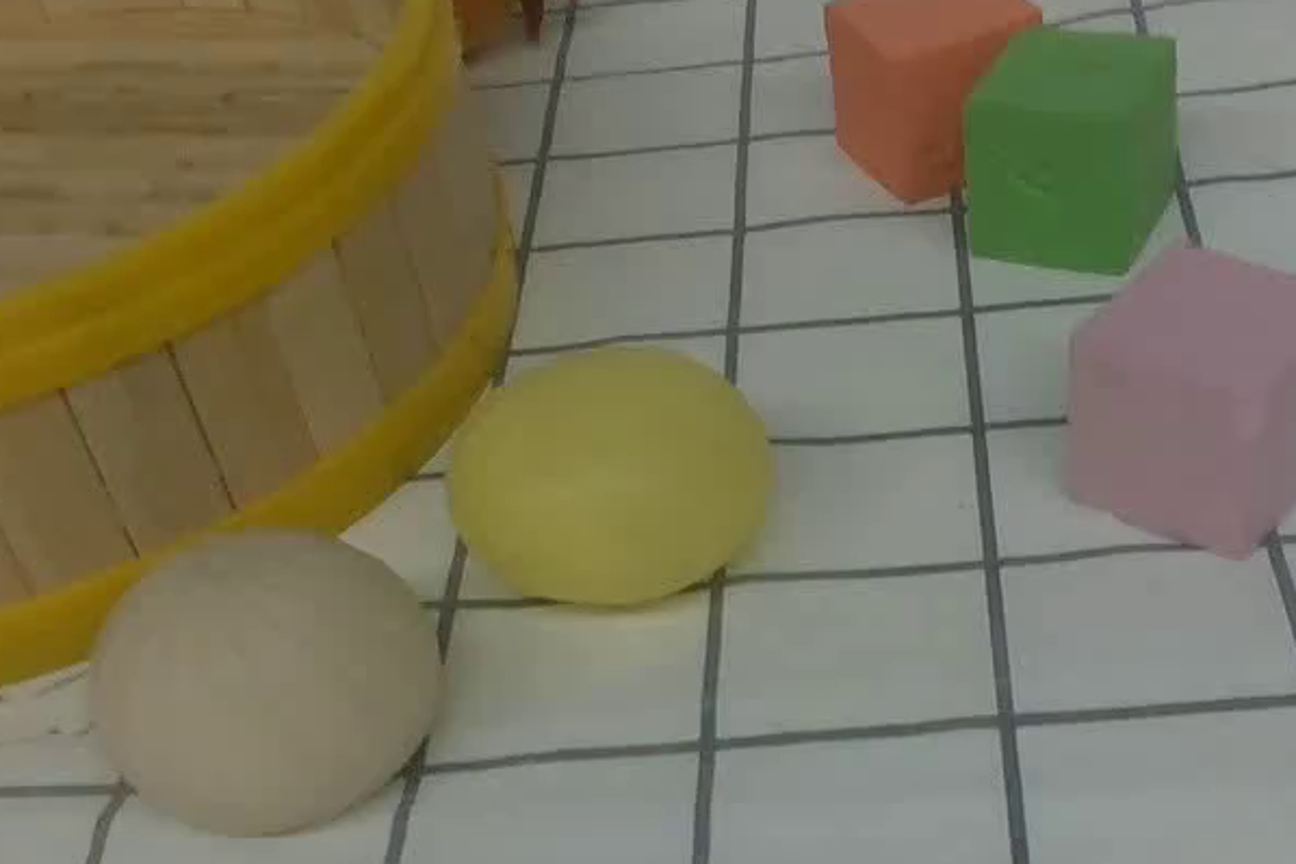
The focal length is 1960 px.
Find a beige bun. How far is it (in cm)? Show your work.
Pixel: (263, 683)
Edges: (89, 710), (438, 656)
Apparent size = √((438 − 89)² + (710 − 656)²) = 353 px
Physical size ≈ 5.3 cm
Depth = focal length × physical size / apparent size = 1960 × 5.3 / 353 = 29.4 cm
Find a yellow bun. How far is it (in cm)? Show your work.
Pixel: (612, 477)
Edges: (452, 498), (772, 458)
Apparent size = √((772 − 452)² + (498 − 458)²) = 322 px
Physical size ≈ 5.4 cm
Depth = focal length × physical size / apparent size = 1960 × 5.4 / 322 = 32.9 cm
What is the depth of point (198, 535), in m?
0.344
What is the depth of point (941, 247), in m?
0.406
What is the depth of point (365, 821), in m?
0.304
